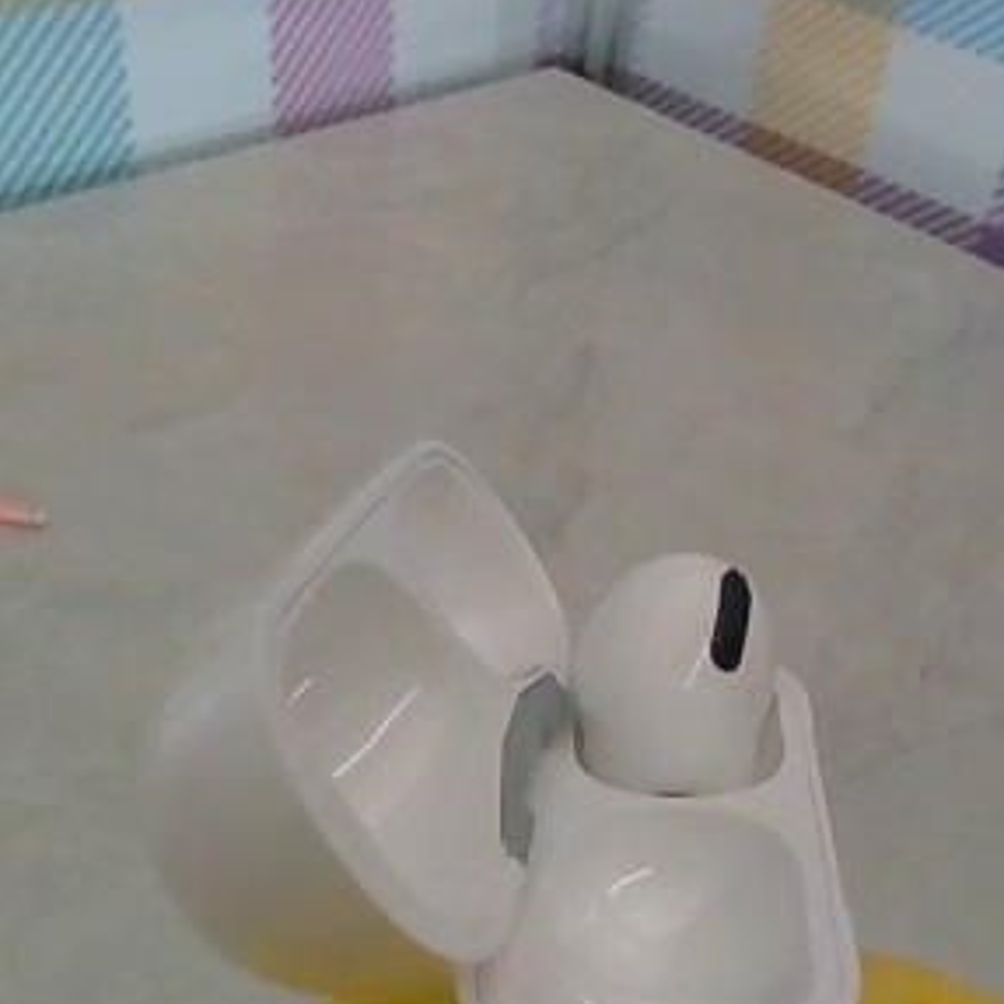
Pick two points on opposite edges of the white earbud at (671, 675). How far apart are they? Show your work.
Actual size ≈ 1.5 cm
Edges: (571, 675), (771, 675)
Apparent size = 771 - 571 = 200 px
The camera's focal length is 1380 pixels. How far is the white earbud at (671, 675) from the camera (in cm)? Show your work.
Depth = focal length · actual size / apparent size = 1380 · 1.5 / 200 = 10.3 cm
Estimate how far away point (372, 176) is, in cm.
70.4
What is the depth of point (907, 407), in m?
0.596
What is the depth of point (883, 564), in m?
0.505
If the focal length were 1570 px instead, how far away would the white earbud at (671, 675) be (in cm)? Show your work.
Depth = focal length · actual size / apparent size = 1570 · 1.5 / 200 = 11.8 cm
